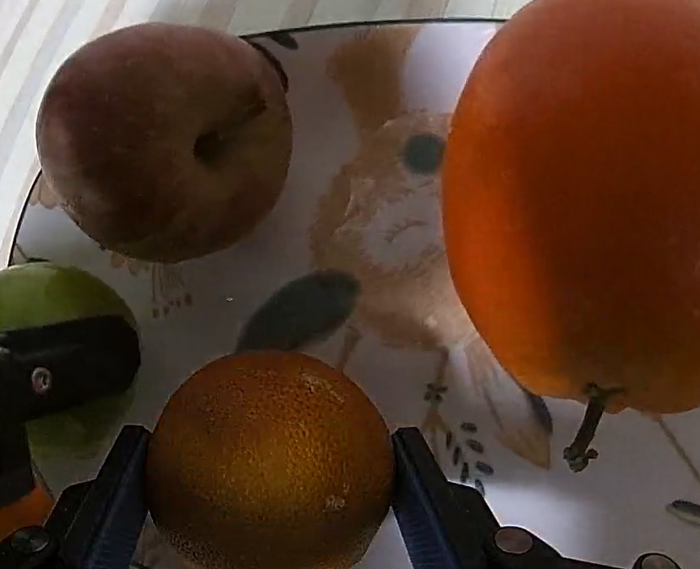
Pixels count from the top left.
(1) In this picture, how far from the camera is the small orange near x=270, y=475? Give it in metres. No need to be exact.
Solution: 0.09 metres.
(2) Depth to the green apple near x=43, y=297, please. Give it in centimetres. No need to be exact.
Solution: 12 centimetres.
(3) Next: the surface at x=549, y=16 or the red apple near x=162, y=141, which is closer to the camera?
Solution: The surface at x=549, y=16.
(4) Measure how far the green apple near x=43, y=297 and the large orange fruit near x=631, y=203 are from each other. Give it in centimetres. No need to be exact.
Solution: 13 centimetres.
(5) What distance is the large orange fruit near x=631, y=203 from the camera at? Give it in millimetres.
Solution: 61 millimetres.
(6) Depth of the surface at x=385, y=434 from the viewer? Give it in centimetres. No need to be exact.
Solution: 10 centimetres.
